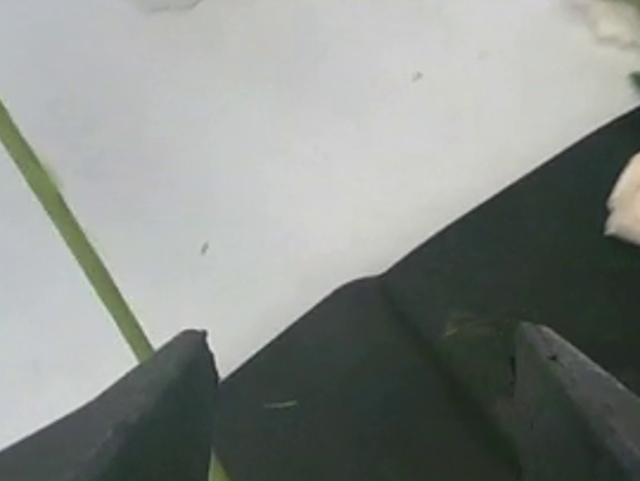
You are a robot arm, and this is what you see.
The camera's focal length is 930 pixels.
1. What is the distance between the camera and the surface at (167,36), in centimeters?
Its depth is about 53.6 centimeters.
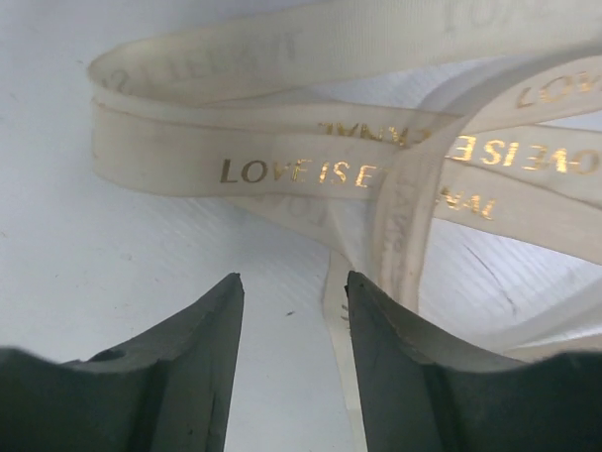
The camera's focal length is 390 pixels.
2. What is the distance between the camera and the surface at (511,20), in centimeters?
Its depth is about 13.2 centimeters.
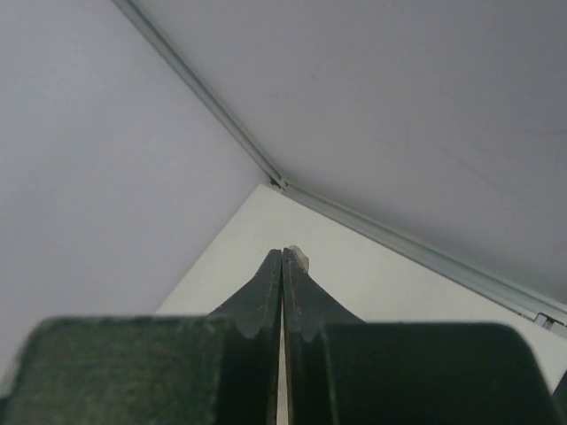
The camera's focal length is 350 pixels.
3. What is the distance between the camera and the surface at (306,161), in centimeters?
Its depth is about 69.0 centimeters.
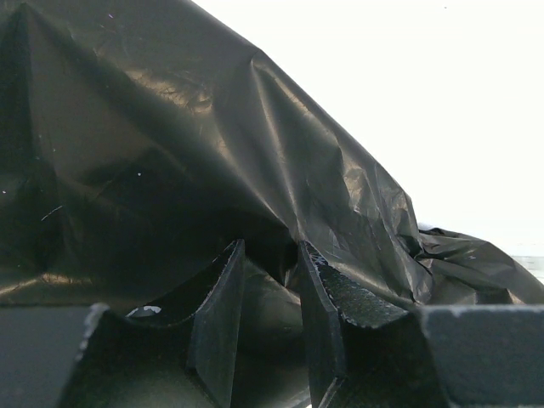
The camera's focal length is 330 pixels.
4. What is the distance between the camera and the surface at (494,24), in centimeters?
Its depth is about 18.7 centimeters.
